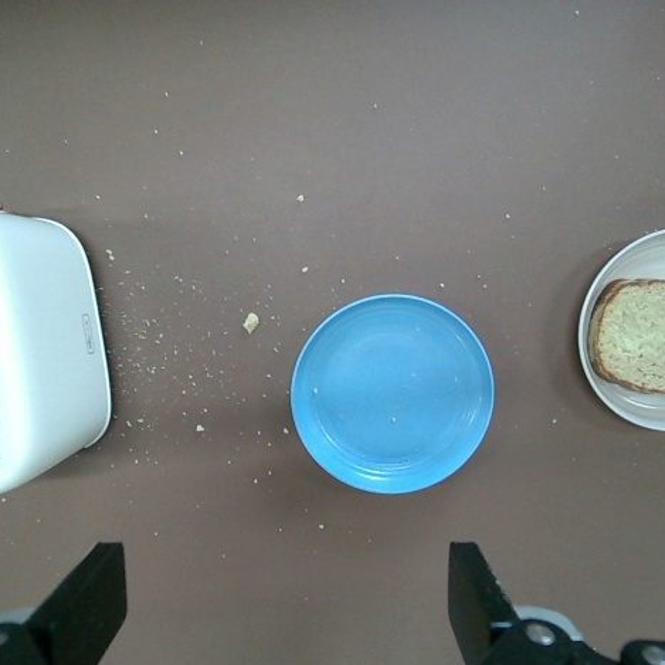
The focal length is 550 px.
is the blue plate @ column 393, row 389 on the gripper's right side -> yes
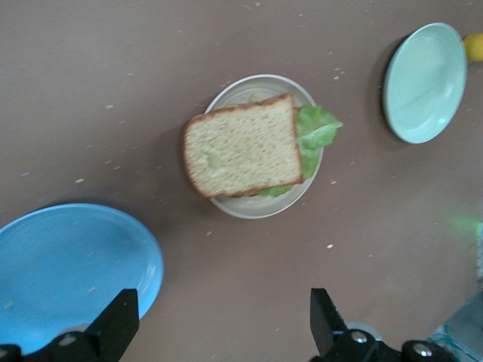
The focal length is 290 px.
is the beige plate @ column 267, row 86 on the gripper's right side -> yes
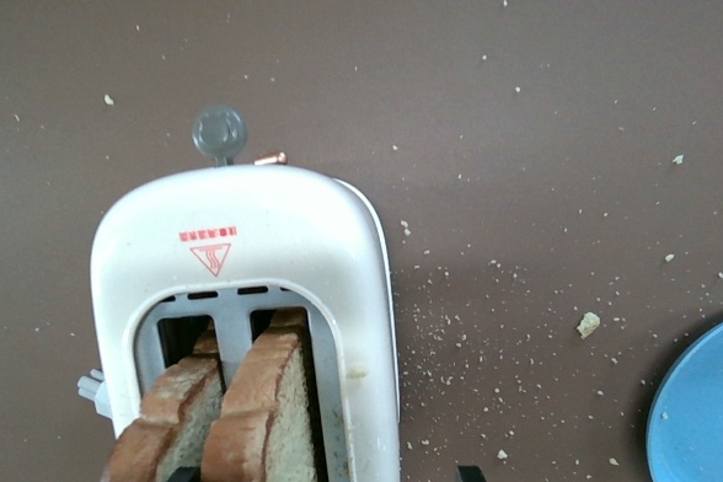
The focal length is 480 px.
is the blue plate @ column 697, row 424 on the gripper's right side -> yes
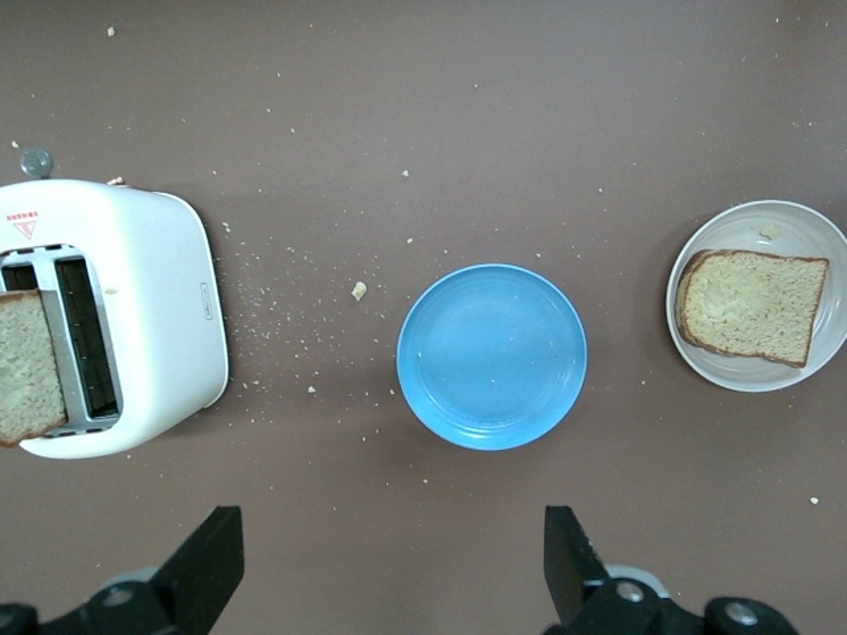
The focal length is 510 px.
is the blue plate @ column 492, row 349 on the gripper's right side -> yes
